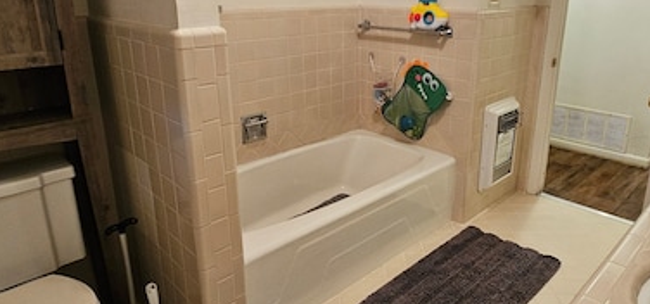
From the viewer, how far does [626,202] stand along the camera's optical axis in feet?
8.92

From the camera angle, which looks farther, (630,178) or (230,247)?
(630,178)

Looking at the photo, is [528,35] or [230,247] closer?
[230,247]

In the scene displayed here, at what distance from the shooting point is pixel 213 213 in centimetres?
137

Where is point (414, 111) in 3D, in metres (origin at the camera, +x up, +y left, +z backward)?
(0.23, -0.51, -2.44)

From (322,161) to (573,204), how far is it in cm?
159

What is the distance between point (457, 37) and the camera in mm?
2185

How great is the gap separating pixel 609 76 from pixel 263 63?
272cm

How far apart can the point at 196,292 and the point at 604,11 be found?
11.1 feet

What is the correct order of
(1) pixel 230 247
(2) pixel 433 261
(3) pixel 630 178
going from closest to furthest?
1. (1) pixel 230 247
2. (2) pixel 433 261
3. (3) pixel 630 178

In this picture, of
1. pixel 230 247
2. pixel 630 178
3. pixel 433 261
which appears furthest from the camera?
pixel 630 178

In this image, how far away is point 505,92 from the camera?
8.13 feet

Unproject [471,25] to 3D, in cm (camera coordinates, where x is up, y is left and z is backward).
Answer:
(64, -73, -211)

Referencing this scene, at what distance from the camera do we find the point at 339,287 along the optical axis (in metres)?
2.02

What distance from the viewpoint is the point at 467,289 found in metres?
2.01

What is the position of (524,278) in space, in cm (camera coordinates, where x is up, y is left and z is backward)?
(-58, -93, -206)

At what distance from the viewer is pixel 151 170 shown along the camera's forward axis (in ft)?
5.02

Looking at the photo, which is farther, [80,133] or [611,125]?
[611,125]

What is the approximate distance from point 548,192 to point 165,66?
8.54ft

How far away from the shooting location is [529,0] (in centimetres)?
239

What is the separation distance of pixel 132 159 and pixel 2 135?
0.38m

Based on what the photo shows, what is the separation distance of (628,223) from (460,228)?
99 centimetres

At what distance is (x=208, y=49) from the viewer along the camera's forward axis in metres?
1.21
